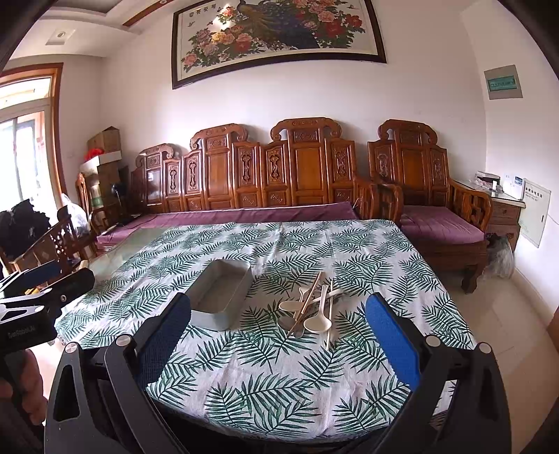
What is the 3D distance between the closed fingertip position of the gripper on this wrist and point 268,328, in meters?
0.330

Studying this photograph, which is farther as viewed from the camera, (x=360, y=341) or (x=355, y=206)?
(x=355, y=206)

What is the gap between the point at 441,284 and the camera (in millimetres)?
454

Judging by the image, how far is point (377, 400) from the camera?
236 mm

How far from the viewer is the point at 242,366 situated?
0.332m

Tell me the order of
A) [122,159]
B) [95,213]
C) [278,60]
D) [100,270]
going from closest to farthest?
[100,270]
[278,60]
[95,213]
[122,159]

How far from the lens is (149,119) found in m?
1.597

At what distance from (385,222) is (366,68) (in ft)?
4.220

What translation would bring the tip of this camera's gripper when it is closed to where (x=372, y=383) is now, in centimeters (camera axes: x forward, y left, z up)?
(13.9, -15.4, -20.6)

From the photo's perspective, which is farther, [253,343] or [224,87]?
[224,87]

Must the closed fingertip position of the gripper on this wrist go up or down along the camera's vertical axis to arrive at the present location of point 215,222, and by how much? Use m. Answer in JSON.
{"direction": "up", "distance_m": 0.122}

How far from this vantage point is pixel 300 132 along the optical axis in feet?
4.729

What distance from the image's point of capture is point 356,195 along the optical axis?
1.399m

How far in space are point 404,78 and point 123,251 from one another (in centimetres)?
220.4

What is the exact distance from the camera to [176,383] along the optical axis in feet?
0.941

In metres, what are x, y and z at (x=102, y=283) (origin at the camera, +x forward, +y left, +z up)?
(0.585, 0.652, -0.175)

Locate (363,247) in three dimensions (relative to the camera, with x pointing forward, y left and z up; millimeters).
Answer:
(687, -286, -39)

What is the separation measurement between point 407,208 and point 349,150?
1.910 feet

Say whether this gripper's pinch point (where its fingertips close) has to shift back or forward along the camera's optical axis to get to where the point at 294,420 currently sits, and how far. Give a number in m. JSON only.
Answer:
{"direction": "forward", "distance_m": 0.101}

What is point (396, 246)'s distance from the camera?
664 millimetres

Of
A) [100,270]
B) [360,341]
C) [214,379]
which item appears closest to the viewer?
[214,379]

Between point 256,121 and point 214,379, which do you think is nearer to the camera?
point 214,379

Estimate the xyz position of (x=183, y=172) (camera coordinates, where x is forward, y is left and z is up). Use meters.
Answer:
(1.683, 0.821, 0.551)

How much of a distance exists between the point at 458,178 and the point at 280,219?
157.6 cm

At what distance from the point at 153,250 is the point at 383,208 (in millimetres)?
1177

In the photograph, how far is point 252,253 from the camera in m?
0.724

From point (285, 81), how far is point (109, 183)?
1.876 metres
